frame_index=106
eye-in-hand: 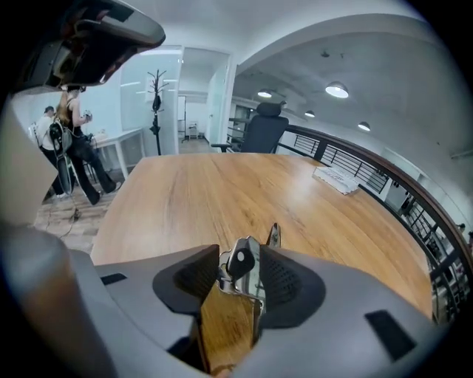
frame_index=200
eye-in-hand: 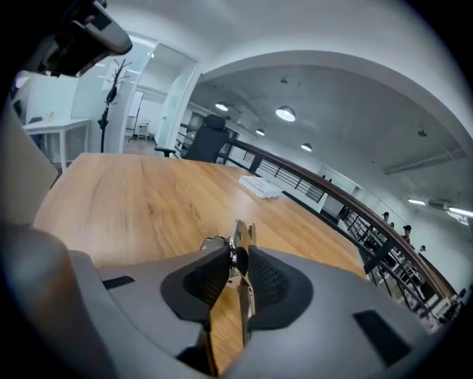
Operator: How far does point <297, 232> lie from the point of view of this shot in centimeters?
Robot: 36.7 centimetres
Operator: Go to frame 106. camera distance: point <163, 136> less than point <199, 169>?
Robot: No
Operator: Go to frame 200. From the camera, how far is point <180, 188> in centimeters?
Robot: 32.3 centimetres
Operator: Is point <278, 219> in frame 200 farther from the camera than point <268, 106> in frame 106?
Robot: No
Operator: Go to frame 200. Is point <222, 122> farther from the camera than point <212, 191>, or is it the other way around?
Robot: Point <222, 122>
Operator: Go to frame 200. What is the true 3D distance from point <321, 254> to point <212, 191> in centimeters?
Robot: 43.8 centimetres
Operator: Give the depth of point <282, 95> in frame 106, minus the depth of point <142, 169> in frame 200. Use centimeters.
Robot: 398.7 centimetres
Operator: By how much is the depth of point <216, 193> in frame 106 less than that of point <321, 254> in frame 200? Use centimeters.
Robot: 6.1 centimetres
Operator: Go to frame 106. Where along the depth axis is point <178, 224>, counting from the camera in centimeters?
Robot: 16.2 centimetres
